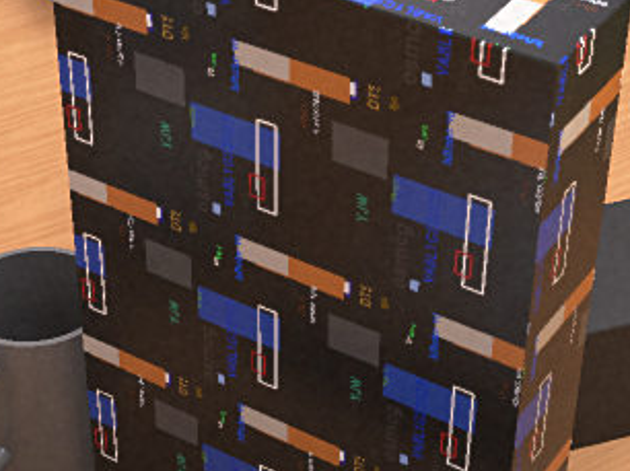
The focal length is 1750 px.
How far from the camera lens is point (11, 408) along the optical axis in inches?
28.55

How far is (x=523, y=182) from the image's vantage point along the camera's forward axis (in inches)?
21.08

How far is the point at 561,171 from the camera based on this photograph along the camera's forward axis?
541 mm

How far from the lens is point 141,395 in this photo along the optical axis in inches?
27.52

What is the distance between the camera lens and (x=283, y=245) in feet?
1.996

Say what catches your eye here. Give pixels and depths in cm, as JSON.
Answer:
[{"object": "mug", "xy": [19, 379], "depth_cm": 71.4}, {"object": "box", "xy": [334, 241], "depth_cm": 59.3}]

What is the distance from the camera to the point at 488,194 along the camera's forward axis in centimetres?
54.6
